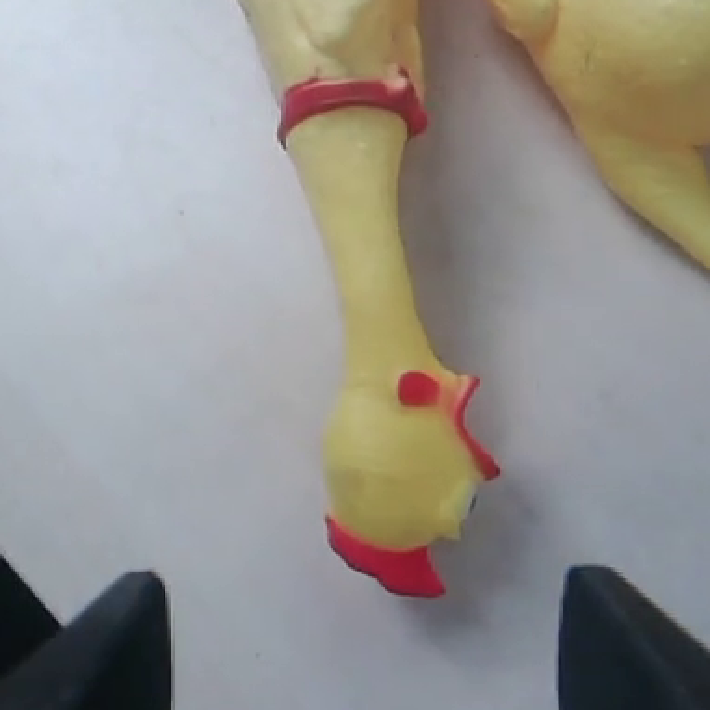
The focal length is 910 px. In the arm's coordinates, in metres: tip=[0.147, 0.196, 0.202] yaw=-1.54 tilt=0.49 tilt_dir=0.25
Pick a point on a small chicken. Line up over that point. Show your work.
Small chicken: pixel (658, 67)
Spot straight below the gripper: (414, 554)
Gap right in the picture: about 0.076 m
Gap up in the picture: about 0.154 m
Picture right, in the arm's axes = (cos(yaw), sin(yaw)) = (cos(-1.54), sin(-1.54)) = (0.031, -1.000)
Picture up, in the arm's axes = (-sin(yaw), cos(yaw)) = (1.000, 0.031)
Move = gap right * picture right + gap up * picture up = 0.076 * (0.031, -1.000) + 0.154 * (1.000, 0.031) = (0.156, -0.071) m
Goal = tip + move = (0.147, 0.196) + (0.156, -0.071) = (0.303, 0.125) m
Length of the move = sqrt(0.156^2 + (-0.071)^2) = 0.171 m
Lined up before the move (within 0.02 m)? 0.171 >= 0.02, so no
